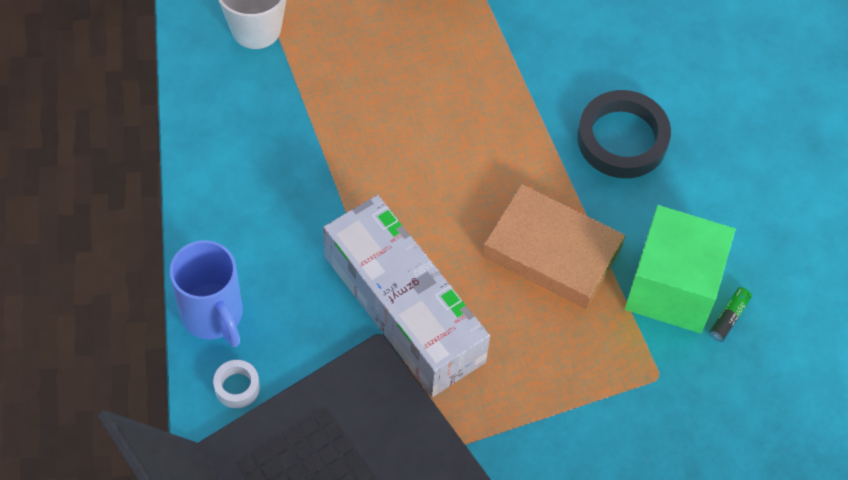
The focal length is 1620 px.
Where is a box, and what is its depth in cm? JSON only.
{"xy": [405, 295], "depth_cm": 169.4}
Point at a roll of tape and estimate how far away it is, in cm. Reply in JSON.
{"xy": [634, 107], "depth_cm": 188.2}
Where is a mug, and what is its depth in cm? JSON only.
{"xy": [207, 278], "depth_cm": 175.8}
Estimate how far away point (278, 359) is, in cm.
173.4
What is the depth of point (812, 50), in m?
1.944
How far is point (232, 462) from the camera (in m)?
1.665
